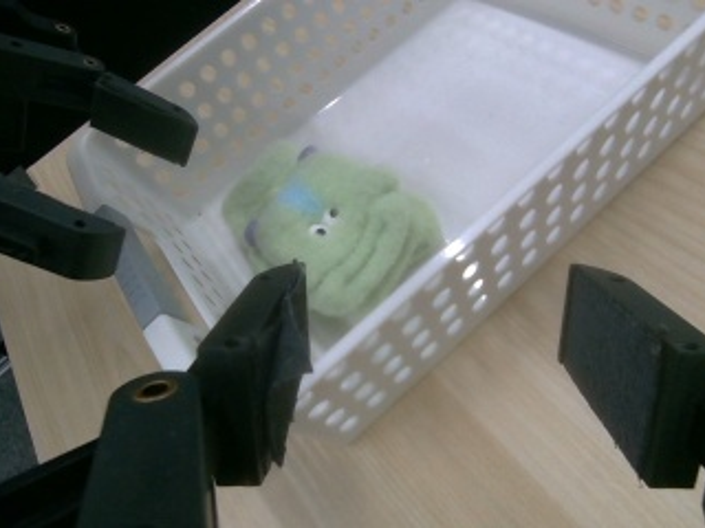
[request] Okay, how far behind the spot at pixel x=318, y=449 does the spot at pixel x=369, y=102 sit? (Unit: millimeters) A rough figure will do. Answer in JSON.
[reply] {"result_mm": 100}
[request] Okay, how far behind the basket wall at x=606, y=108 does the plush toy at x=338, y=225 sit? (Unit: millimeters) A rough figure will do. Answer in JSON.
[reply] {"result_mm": 69}
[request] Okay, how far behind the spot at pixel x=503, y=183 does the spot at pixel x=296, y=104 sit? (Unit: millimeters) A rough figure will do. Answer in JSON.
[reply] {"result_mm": 72}
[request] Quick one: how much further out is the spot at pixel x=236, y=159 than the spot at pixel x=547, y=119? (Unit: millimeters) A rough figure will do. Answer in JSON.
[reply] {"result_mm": 61}
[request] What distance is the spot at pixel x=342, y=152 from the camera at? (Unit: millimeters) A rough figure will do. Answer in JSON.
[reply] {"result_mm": 309}
